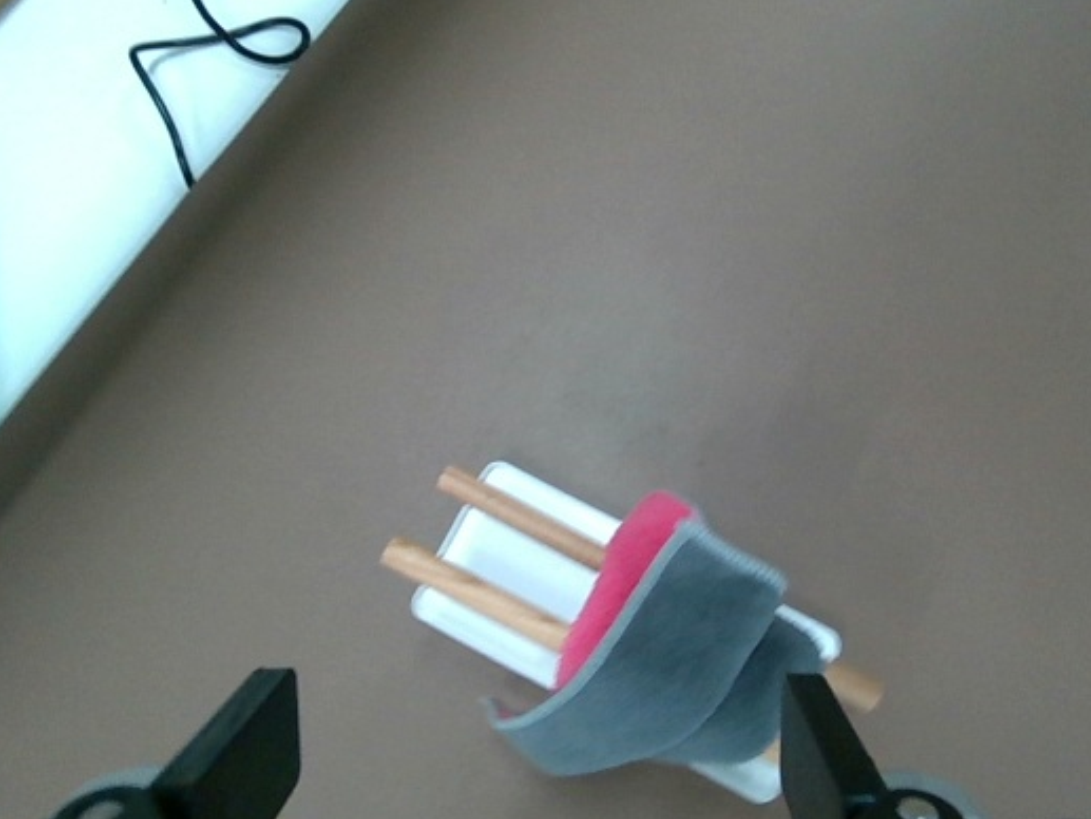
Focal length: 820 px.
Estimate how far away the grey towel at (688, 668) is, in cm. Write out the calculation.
Physical size ≈ 13.2 cm
Edges: (577, 774), (784, 578)
Apparent size = √((784 − 577)² + (774 − 578)²) = 285 px
Depth = focal length × physical size ÷ apparent size = 820 × 13.2 ÷ 285 = 38.0 cm
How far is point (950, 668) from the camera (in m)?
0.485
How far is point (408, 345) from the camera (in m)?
0.533
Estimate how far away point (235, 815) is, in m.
0.123
